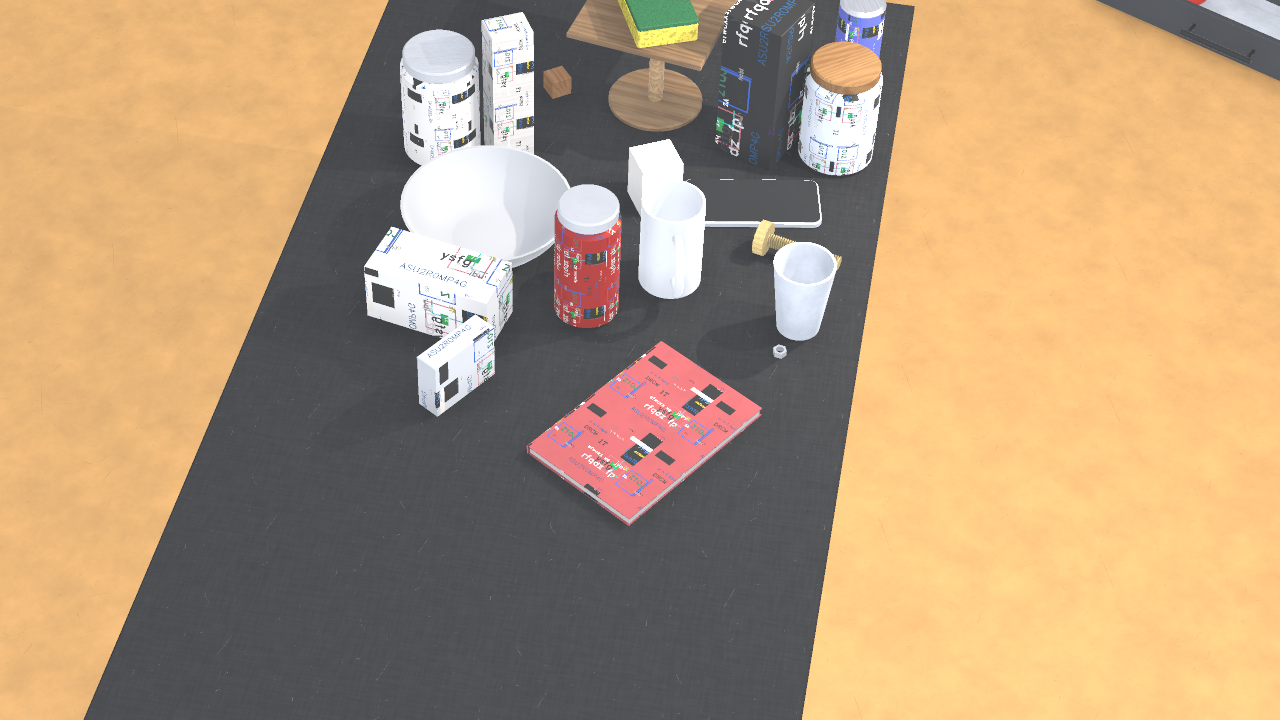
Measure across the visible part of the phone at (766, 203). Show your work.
True size ≈ 12.6 cm
Endpoints: (706, 202), (819, 204)
Size in the image = sqrt((819 - 706)^2 + (204 - 202)^2) = 113 px
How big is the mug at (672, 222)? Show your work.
True size ≈ 12.6 cm
Endpoints: (669, 298), (674, 180)
Size in the image = sqrt((674 - 669)^2 + (298 - 180)^2) = 118 px
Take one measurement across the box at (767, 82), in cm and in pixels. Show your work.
True size ≈ 9.7 cm
Endpoints: (720, 77), (804, 87)
Size in the image = sqrt((804 - 720)^2 + (87 - 77)^2) = 85 px
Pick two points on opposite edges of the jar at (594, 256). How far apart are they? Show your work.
True size ≈ 6.7 cm
Endpoints: (554, 256), (619, 256)
Size in the image = 619 - 554 = 65 px
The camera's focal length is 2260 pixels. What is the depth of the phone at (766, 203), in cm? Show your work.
Distance = focal length * true size / size in the image = 2260 * 12.6 / 113 = 252.0 cm
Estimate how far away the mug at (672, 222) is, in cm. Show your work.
Distance = focal length * true size / size in the image = 2260 * 12.6 / 118 = 241.3 cm
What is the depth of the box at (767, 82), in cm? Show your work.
Distance = focal length * true size / size in the image = 2260 * 9.7 / 85 = 257.9 cm
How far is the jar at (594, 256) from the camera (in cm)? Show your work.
Distance = focal length * true size / size in the image = 2260 * 6.7 / 65 = 233.0 cm
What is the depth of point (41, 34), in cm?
389.2
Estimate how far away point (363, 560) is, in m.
2.161
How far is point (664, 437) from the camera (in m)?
2.267
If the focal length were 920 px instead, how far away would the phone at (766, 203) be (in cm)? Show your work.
Distance = focal length * true size / size in the image = 920 * 12.6 / 113 = 102.6 cm
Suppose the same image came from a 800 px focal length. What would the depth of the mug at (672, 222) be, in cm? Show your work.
Distance = focal length * true size / size in the image = 800 * 12.6 / 118 = 85.4 cm
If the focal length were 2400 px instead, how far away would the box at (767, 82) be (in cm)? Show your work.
Distance = focal length * true size / size in the image = 2400 * 9.7 / 85 = 273.9 cm
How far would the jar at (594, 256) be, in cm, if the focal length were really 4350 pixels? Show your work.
Distance = focal length * true size / size in the image = 4350 * 6.7 / 65 = 448.4 cm
